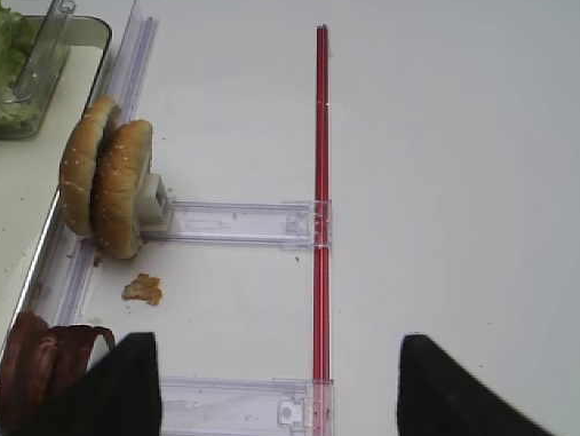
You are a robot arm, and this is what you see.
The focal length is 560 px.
I'd like the distance from the camera to the stacked meat patties at x=45, y=361. Tell me briefly. Roughly 0.280m from the viewpoint.
How far is the surface at x=324, y=166 from where the picture was taken? Answer in a sentence. The surface at x=324, y=166 sits about 0.433m away.
Depth reading at the surface at x=279, y=224? Tell me briefly. Estimated at 0.401m.
Less than 0.8m between the lens and the bench at x=484, y=139? yes
The surface at x=397, y=280: less than 0.6m from camera? yes
